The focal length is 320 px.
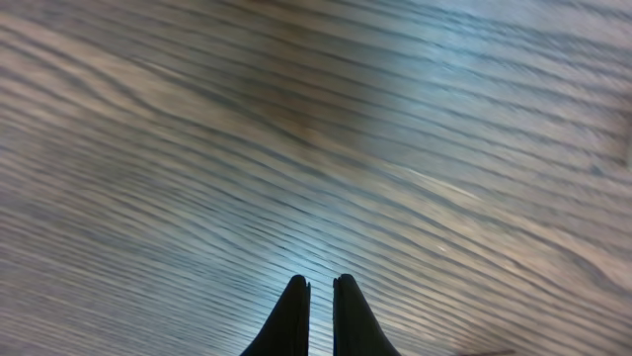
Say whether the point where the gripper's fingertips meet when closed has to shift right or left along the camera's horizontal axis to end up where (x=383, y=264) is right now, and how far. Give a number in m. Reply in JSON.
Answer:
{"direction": "right", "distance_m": 0.029}

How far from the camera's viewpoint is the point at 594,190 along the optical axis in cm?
12.2

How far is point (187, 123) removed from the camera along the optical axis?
0.119 m

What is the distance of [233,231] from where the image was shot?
13.4cm

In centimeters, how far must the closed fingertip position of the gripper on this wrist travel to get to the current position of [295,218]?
4.1

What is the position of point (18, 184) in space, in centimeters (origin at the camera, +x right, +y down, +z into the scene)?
(-12.2, 0.2, 13.0)

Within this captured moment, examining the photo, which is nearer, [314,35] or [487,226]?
[314,35]

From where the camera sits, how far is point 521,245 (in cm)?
13.1

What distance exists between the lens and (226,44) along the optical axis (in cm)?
10.9

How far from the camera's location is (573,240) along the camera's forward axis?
0.426ft

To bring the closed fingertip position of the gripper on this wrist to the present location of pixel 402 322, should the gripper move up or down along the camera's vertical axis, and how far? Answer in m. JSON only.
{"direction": "down", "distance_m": 0.033}

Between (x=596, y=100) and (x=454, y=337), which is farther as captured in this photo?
(x=454, y=337)

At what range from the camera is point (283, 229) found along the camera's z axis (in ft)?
0.436

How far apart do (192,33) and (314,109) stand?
4.8cm

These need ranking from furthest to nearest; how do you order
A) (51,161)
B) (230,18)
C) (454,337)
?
(454,337) > (51,161) > (230,18)

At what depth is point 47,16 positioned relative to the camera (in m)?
0.107

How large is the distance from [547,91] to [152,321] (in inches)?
7.58

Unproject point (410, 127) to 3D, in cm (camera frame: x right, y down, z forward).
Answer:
(3.4, -1.9, 11.6)

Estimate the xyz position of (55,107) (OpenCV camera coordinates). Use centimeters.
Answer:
(-9.7, -2.7, 11.8)

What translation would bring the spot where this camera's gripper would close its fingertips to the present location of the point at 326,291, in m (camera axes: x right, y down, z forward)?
(0.005, 0.017, 0.048)

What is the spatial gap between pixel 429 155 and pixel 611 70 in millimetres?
65

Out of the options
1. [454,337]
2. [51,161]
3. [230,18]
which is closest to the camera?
[230,18]

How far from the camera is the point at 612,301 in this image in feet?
0.458

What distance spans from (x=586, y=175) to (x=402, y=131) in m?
0.073

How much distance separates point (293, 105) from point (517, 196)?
0.305 ft

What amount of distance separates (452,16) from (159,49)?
9.9 cm

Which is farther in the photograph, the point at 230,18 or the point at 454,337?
the point at 454,337
